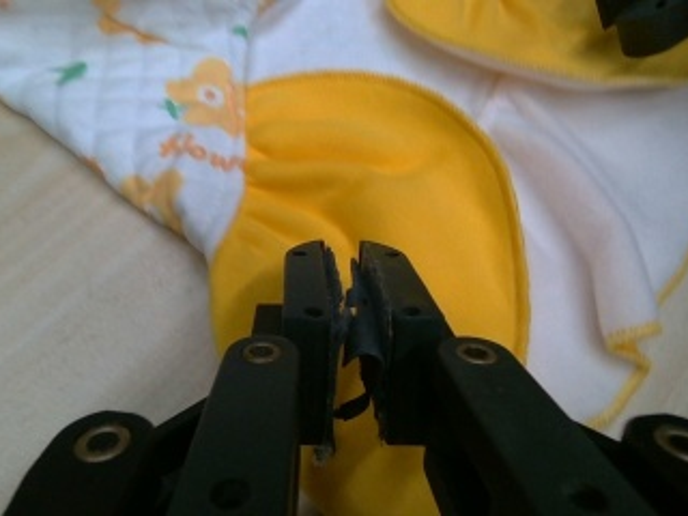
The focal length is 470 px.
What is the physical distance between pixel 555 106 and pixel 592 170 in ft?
0.094

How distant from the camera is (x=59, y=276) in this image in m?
0.116

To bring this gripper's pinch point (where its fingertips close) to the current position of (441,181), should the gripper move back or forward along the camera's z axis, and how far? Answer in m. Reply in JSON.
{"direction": "forward", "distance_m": 0.026}

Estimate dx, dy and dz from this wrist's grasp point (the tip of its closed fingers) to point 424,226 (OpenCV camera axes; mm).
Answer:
(21, -15, 5)

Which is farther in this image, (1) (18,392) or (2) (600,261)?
(2) (600,261)

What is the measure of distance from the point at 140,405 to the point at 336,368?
5.5 cm

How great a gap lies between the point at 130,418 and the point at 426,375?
0.045 m

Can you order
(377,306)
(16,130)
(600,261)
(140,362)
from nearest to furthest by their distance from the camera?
1. (377,306)
2. (140,362)
3. (16,130)
4. (600,261)

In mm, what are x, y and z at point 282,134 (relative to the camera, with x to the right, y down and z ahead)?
(-19, -38, 142)

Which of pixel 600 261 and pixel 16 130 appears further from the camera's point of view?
pixel 600 261

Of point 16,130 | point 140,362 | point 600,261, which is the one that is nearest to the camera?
point 140,362

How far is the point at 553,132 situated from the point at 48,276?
0.168 metres

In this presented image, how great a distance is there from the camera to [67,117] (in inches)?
5.13

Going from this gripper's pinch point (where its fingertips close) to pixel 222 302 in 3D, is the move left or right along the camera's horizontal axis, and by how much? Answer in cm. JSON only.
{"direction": "left", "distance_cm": 2.8}

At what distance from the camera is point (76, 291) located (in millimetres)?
115

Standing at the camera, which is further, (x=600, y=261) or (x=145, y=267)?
(x=600, y=261)

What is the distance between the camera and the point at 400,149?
14.3 centimetres

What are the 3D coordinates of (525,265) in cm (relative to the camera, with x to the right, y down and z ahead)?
(4.9, 0.2, 13.3)

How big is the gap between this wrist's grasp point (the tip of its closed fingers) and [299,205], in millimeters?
29

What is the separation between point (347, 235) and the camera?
4.64 inches

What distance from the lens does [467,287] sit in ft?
0.380

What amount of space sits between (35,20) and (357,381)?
15.5cm

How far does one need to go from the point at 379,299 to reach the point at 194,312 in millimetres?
57

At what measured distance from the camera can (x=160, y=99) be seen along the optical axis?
13.8cm

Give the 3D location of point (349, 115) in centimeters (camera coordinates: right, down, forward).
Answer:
(0.1, -4.5, 14.7)

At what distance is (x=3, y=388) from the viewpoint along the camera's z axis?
10.1cm

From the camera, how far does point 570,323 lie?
140mm
